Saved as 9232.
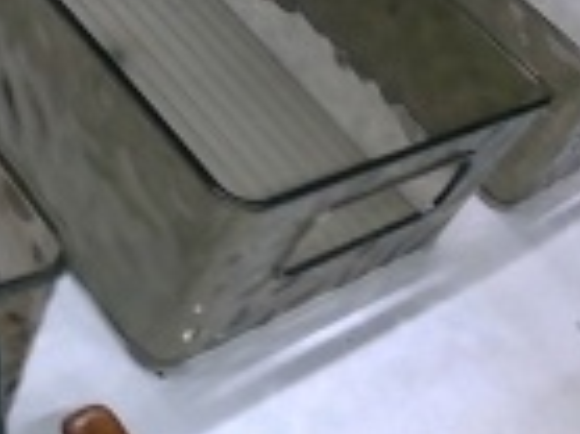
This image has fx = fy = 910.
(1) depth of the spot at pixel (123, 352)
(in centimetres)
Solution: about 27 centimeters
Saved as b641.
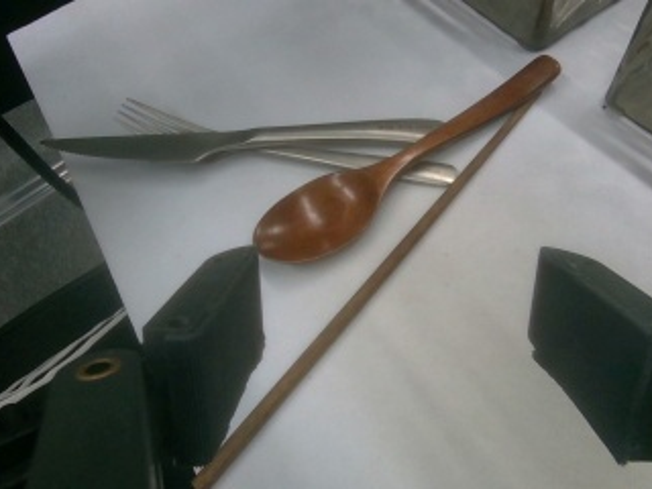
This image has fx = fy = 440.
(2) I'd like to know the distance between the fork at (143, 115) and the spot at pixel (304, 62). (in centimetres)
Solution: about 10 centimeters
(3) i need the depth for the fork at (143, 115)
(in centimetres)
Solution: about 28 centimeters
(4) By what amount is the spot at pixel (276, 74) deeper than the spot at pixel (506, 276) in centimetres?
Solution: about 9 centimeters
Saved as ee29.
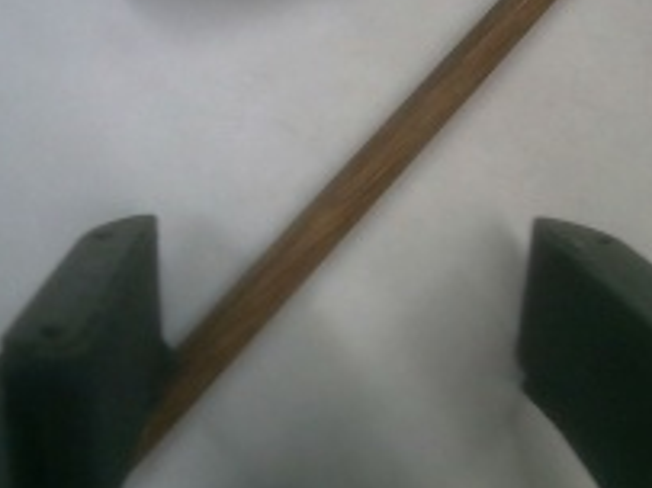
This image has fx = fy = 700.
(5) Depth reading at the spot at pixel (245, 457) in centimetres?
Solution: about 11 centimeters
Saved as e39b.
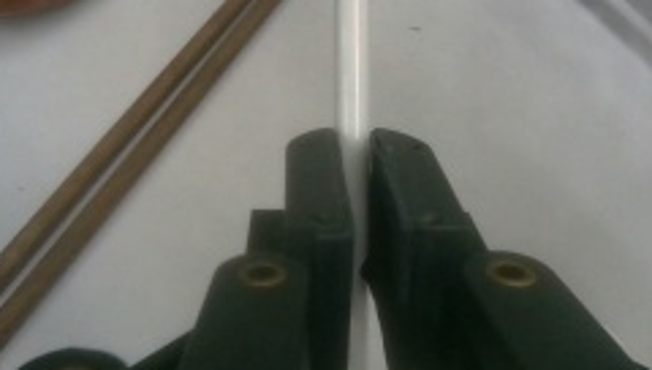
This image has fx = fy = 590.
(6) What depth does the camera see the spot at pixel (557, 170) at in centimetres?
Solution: about 19 centimeters
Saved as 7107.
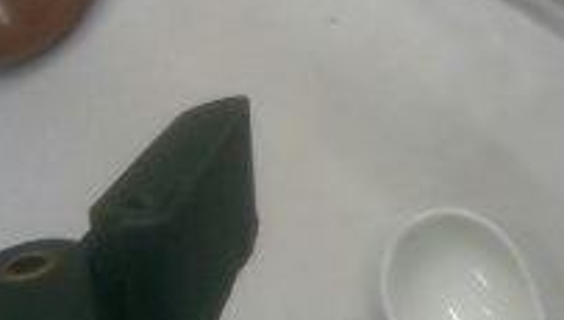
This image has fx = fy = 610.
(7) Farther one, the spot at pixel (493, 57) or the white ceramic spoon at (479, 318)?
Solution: the spot at pixel (493, 57)
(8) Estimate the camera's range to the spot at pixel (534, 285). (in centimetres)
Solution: about 18 centimeters
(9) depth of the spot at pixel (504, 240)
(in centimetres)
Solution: about 19 centimeters
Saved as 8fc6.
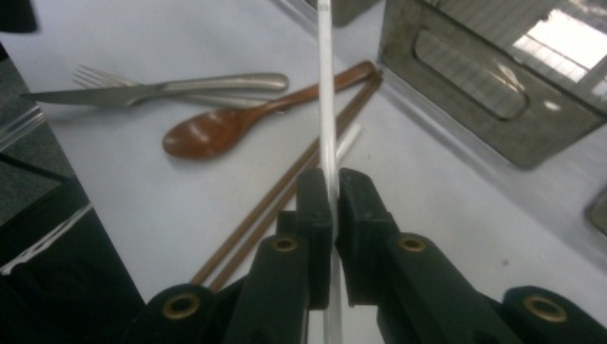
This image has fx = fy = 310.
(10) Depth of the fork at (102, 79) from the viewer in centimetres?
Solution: about 28 centimeters
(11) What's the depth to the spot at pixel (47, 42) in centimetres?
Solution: about 32 centimeters
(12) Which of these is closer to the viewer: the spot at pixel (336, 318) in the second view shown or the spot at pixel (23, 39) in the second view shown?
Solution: the spot at pixel (336, 318) in the second view shown
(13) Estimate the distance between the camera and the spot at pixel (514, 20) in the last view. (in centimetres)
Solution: about 27 centimeters
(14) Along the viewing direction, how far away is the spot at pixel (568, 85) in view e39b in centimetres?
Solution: about 19 centimeters
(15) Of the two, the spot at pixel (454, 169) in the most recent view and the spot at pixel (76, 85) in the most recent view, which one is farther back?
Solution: the spot at pixel (76, 85) in the most recent view
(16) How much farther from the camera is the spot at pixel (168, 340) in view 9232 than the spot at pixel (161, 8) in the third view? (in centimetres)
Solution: 15 centimeters
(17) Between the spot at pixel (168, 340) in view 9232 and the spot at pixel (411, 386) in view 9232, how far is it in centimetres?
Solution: about 9 centimeters
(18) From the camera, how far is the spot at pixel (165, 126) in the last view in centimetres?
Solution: about 27 centimeters
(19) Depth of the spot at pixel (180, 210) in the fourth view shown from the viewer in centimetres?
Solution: about 18 centimeters
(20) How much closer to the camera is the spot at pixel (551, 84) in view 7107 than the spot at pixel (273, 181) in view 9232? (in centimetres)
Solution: 15 centimeters
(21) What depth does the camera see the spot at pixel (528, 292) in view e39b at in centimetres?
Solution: about 7 centimeters
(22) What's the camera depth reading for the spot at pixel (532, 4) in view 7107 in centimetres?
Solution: about 22 centimeters
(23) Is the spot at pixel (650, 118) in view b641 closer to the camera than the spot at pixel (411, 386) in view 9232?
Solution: yes
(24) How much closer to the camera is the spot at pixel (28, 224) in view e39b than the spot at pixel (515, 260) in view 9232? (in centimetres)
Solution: 20 centimeters
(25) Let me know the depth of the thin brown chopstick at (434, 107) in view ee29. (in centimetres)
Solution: about 11 centimeters
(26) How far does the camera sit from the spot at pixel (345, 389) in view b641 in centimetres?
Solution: about 19 centimeters
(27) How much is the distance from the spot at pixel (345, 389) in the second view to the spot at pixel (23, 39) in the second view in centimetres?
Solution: about 36 centimeters
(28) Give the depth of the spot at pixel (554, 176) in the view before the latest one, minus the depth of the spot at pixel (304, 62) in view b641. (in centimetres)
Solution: -9 centimeters
